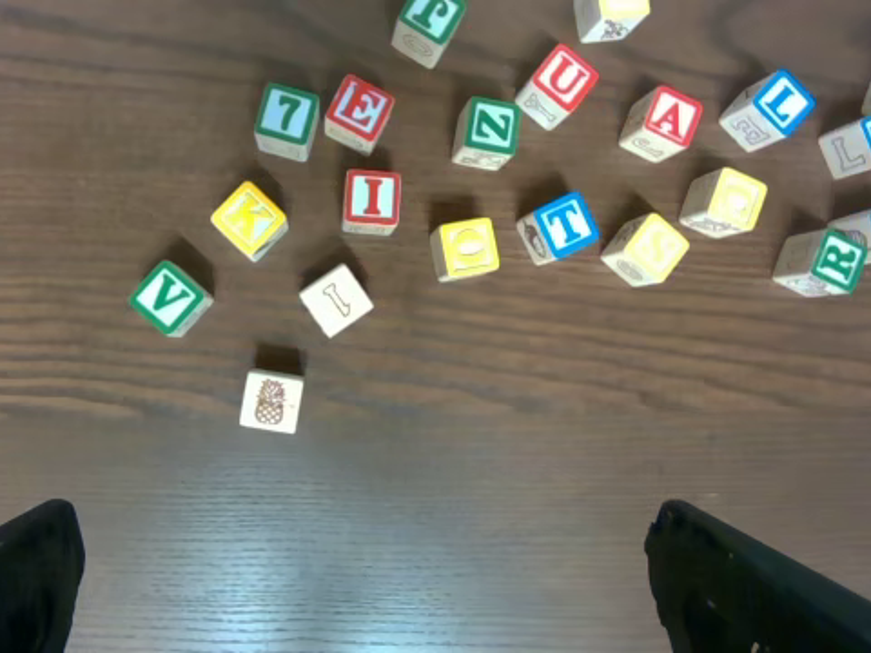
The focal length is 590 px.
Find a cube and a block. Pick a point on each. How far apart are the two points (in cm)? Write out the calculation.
Cube: at (665, 118), depth ≈ 33.8 cm
Block: at (289, 109), depth ≈ 32.0 cm
Gap across the image ≈ 21.4 cm
Depth gap = 33.8 − 32.0 = 1.8 cm
Total distance = √(gap across the image² + depth gap²) = √(21.4² + 1.8²) = 21.5 cm
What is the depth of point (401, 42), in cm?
34.8
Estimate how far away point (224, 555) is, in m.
0.342
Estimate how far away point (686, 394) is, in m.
0.367
